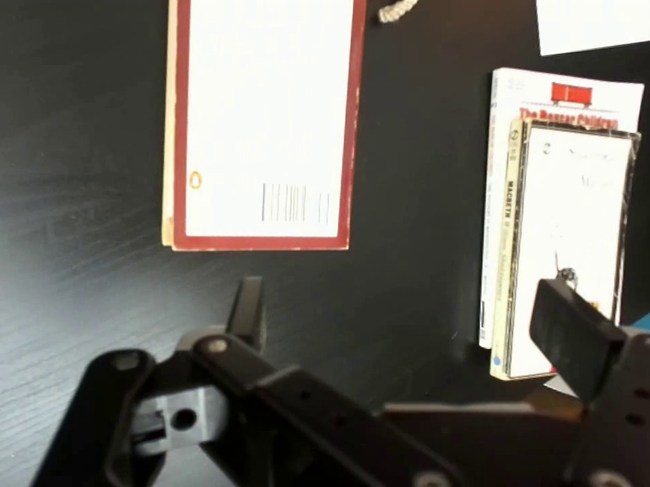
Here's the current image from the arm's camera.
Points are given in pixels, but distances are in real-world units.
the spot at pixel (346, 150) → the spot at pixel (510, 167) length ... 12.2 centimeters
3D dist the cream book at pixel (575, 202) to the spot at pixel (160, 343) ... 29.2 centimeters
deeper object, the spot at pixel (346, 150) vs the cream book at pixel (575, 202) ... The cream book at pixel (575, 202)
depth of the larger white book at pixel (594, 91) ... 37.7 centimeters
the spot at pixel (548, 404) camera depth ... 40.3 centimeters
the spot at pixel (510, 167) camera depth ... 34.2 centimeters
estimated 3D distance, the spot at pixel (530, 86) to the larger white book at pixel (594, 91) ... 6.3 centimeters
